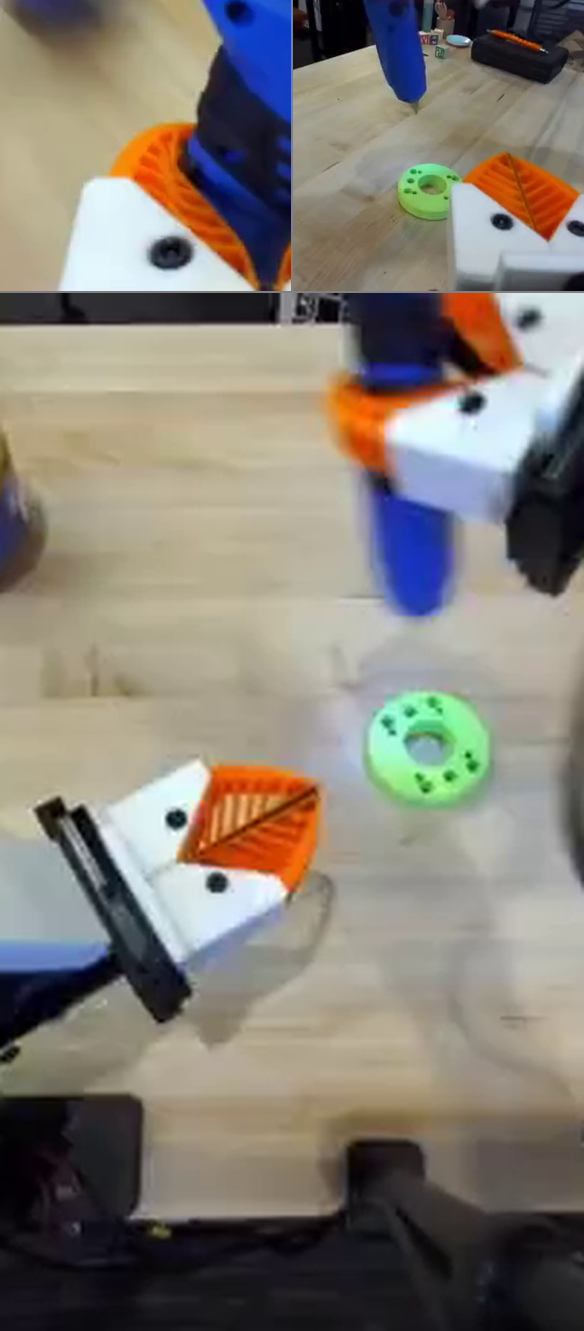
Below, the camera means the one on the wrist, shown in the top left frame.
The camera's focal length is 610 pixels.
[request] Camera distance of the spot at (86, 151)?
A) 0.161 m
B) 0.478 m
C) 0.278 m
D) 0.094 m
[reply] B
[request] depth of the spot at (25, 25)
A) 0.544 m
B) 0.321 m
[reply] A
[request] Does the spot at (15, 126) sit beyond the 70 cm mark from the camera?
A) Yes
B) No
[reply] B
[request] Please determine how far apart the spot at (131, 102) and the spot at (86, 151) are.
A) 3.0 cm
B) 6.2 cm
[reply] B
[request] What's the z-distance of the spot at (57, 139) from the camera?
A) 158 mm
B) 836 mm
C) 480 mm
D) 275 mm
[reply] C
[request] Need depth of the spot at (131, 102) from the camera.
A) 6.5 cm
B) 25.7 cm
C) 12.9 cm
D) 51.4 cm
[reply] D
